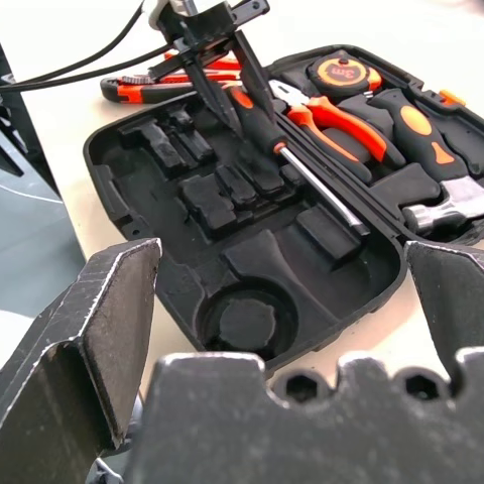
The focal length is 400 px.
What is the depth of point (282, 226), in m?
0.285
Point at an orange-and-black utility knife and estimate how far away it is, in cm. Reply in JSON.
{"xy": [315, 115], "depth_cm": 34.1}
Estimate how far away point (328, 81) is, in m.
0.362
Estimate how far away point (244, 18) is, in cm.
28.9
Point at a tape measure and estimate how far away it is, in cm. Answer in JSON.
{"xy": [339, 75], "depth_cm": 36.7}
